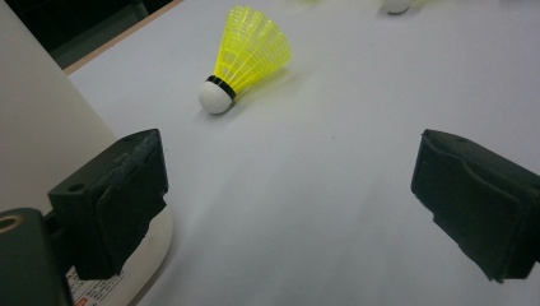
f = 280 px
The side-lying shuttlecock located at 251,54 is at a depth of twenty-two centimetres.
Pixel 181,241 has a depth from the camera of sixteen centimetres.
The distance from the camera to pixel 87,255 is six centimetres.
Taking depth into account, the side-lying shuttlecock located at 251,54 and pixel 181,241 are fifteen centimetres apart.
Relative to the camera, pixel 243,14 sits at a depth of twenty-two centimetres.
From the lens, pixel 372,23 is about twenty-eight centimetres away.
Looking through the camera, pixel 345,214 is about fifteen centimetres away.
